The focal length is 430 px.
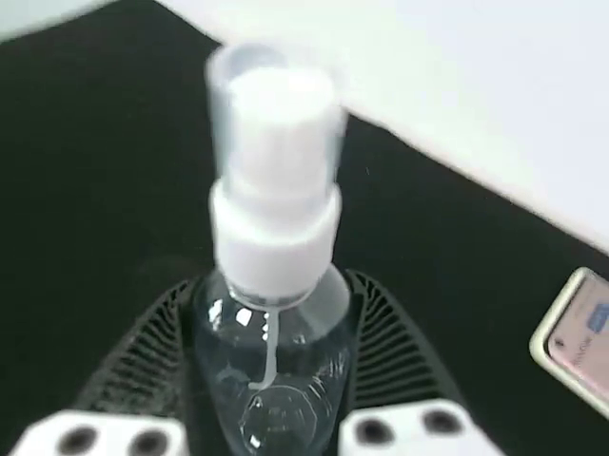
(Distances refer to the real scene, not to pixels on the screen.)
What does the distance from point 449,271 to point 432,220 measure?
0.122 ft

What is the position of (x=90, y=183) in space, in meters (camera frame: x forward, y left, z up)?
(0.249, 0.120, 0.022)

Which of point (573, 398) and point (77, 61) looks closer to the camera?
point (573, 398)

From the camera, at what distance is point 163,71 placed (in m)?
0.328

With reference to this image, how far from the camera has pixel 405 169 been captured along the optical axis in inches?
11.80

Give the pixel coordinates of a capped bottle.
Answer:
(274, 229)

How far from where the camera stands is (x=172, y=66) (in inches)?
13.13

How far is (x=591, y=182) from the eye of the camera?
28.1 centimetres

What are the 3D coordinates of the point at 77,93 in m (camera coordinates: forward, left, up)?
(0.298, 0.152, 0.089)

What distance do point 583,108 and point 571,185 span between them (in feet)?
0.174

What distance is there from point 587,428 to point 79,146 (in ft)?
1.027

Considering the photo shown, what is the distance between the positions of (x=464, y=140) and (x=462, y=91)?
0.114 ft

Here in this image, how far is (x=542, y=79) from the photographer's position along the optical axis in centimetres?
26.4

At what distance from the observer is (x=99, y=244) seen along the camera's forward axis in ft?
0.733

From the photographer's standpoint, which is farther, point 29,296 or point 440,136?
point 440,136

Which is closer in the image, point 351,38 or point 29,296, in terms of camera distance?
point 29,296

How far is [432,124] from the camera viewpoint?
31.9 centimetres

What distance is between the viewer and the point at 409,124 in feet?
1.065
